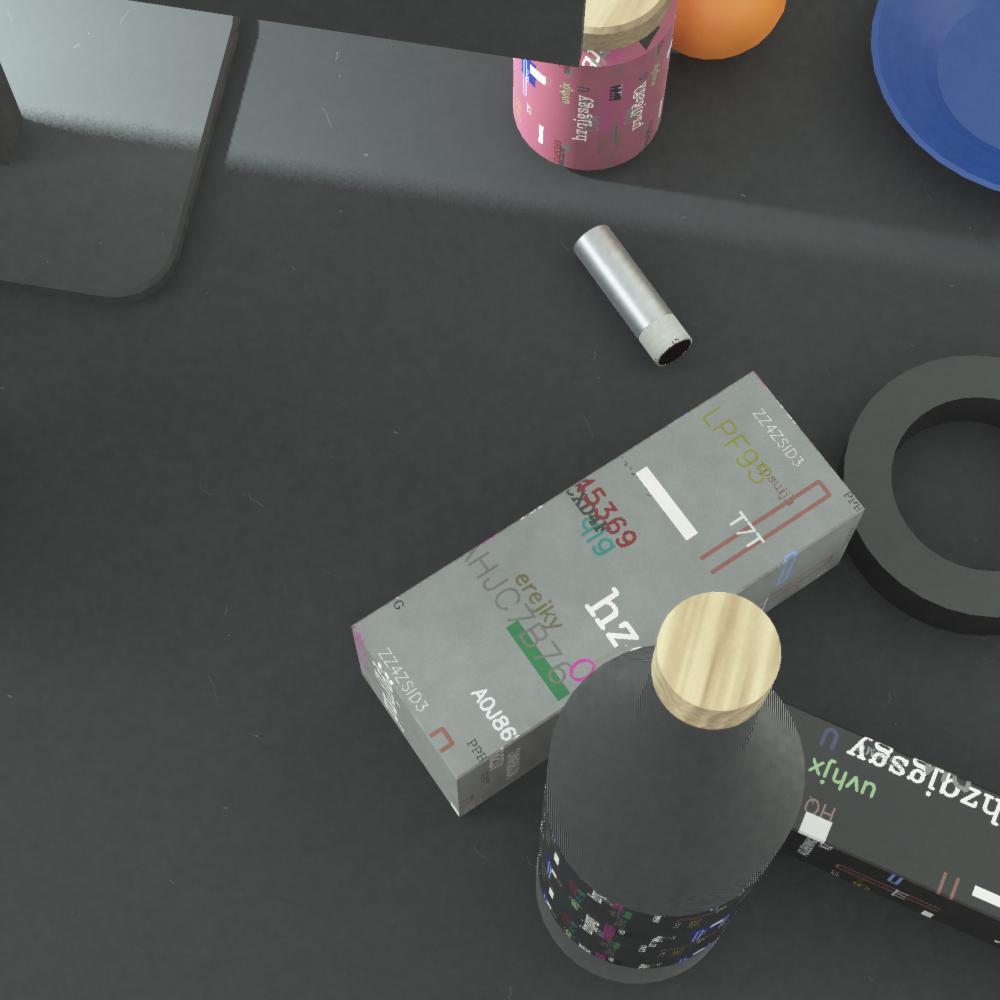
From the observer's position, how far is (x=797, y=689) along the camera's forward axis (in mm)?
773

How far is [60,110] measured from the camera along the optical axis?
861 mm

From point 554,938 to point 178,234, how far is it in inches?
13.43

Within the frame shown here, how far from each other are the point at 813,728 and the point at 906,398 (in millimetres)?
153

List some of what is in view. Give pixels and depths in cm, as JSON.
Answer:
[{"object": "bottle", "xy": [668, 793], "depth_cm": 52.5}, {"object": "box", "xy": [600, 583], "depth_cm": 72.3}]

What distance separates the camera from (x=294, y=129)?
86.9 cm

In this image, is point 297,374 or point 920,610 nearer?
point 920,610

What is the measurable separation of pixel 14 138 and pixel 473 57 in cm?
20.9

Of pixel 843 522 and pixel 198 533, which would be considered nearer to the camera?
pixel 843 522

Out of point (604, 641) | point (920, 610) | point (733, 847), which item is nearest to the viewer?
point (733, 847)

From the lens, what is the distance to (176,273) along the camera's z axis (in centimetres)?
84.2

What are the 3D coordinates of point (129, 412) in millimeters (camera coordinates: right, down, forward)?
(-157, -37, 817)

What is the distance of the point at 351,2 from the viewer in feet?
2.42

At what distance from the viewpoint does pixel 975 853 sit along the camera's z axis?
0.71m

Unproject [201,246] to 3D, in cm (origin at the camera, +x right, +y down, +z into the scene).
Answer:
(-13.1, -11.1, 84.7)

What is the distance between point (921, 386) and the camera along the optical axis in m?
0.80

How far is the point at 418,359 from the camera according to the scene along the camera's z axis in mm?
827

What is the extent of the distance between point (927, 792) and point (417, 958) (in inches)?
7.94
